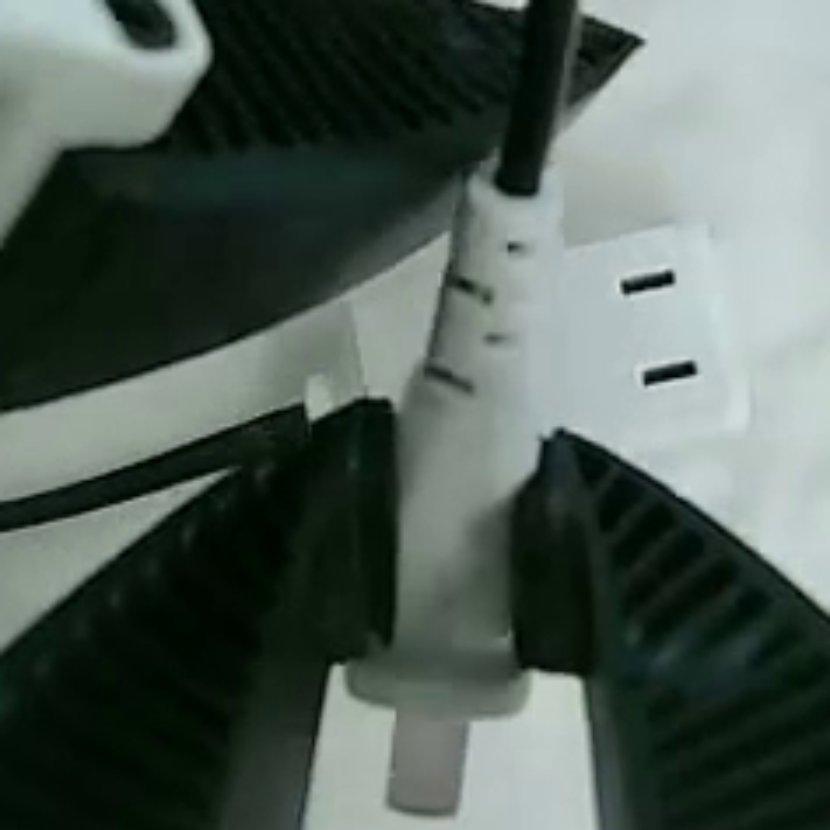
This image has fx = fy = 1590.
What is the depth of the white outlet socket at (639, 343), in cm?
22.3
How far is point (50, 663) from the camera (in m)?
0.102
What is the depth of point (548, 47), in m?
0.109
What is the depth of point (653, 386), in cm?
21.8
